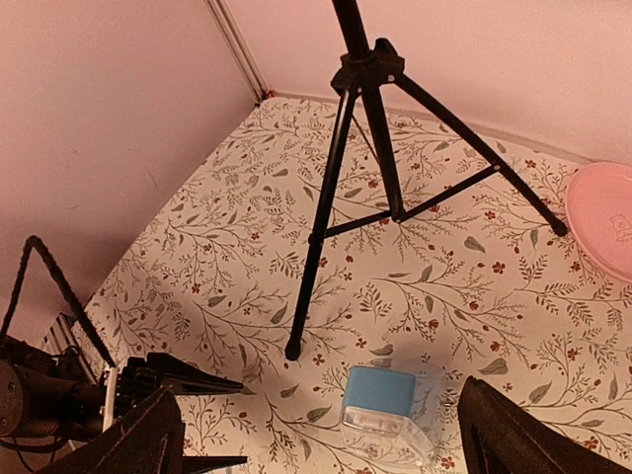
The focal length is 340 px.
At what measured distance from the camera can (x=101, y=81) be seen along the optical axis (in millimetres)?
512

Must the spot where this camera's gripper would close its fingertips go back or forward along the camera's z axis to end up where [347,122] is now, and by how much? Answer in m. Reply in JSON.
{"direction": "forward", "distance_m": 0.187}

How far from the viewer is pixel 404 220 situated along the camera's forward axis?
0.432 m

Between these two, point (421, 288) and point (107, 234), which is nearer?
point (421, 288)

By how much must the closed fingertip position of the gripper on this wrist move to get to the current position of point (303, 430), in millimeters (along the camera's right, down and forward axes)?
(-17, 170, 247)

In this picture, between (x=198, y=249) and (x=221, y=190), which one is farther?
(x=221, y=190)

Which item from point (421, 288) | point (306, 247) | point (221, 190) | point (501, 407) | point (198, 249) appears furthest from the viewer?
point (221, 190)

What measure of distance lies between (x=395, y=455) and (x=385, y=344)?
130 mm

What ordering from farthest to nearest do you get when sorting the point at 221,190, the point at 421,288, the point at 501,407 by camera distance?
the point at 221,190
the point at 421,288
the point at 501,407

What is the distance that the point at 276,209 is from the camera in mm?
547

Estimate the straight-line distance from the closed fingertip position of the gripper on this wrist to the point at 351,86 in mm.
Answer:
248

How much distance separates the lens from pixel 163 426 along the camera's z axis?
3.22 inches

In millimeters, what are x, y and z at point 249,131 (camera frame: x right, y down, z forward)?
(-151, -229, 713)

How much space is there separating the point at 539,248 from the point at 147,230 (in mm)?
690

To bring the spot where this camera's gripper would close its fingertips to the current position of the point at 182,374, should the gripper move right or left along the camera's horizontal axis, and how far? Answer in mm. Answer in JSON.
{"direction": "left", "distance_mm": 116}

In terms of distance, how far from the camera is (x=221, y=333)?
1.467 ft

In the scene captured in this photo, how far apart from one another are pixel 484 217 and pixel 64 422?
0.522 metres

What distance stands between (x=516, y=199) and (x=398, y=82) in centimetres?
27.2

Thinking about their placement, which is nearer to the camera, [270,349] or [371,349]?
[371,349]

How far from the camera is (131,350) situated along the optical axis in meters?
0.477

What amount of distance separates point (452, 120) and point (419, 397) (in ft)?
0.939

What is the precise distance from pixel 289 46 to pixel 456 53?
36.2cm

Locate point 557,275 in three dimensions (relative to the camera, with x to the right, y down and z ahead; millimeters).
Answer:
(297, 49, 342)

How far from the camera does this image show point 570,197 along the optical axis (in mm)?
369

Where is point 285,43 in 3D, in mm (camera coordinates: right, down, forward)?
(-68, -412, 644)

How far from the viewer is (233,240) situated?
21.26 inches

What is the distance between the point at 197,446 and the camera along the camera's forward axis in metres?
0.359
